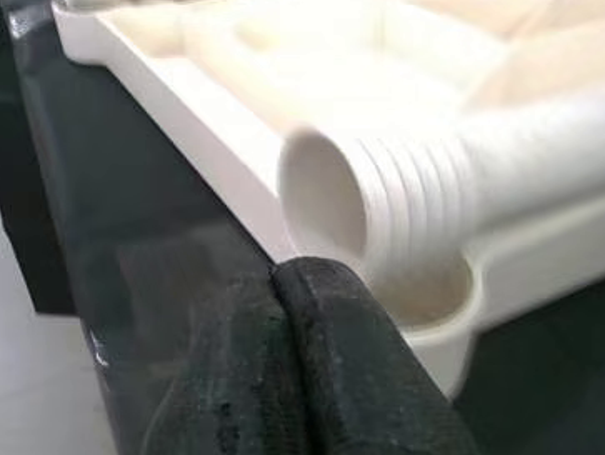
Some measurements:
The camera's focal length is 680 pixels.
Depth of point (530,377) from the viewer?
21 cm
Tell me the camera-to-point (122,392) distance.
21 cm
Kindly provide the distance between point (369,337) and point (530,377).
15 cm
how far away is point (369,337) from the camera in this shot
8 cm
